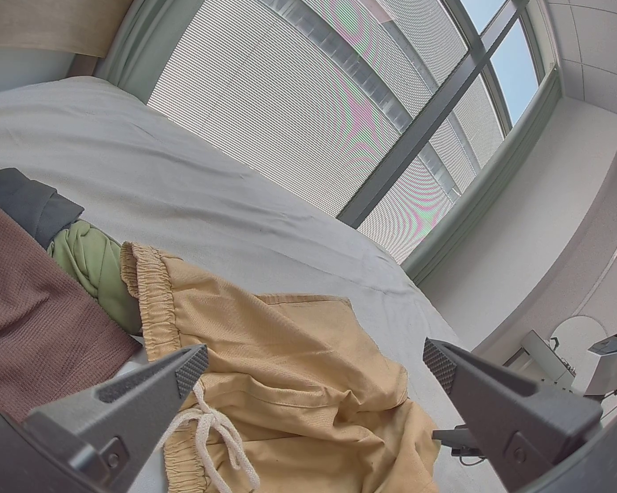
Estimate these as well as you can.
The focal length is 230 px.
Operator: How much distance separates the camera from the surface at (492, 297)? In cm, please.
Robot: About 158.0 cm.
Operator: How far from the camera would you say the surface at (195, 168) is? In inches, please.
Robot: About 23.2 in.
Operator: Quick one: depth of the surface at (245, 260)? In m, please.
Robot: About 0.425 m.
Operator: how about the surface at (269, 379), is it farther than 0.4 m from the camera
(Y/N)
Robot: N.
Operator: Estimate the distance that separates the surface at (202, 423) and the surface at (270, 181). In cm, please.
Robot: About 104.2 cm.
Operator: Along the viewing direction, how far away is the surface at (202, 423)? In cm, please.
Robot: About 13.2 cm.
